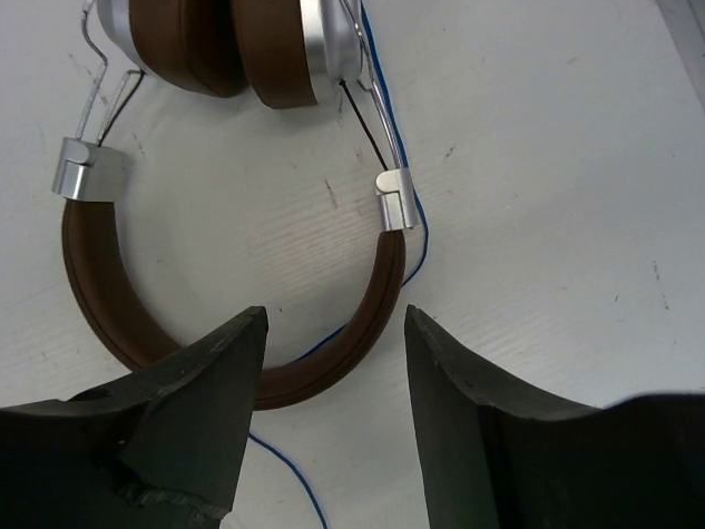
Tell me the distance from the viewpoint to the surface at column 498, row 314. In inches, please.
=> 8.7 in.
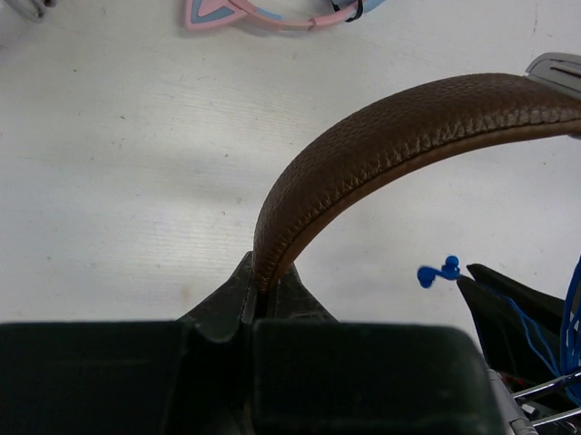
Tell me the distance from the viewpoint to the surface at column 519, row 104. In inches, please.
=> 3.0 in.
